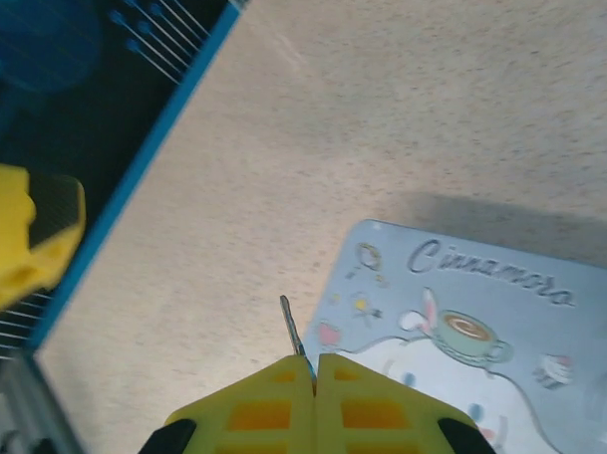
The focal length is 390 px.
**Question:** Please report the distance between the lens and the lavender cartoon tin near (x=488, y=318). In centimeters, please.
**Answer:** Approximately 19.1 cm.

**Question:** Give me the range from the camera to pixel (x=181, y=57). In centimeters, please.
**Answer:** Approximately 69.8 cm.

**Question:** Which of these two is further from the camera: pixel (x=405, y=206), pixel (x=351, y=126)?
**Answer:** Pixel (x=351, y=126).

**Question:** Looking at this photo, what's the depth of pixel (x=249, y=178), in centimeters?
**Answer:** Approximately 46.8 cm.

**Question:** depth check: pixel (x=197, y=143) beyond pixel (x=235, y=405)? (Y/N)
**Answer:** Y.

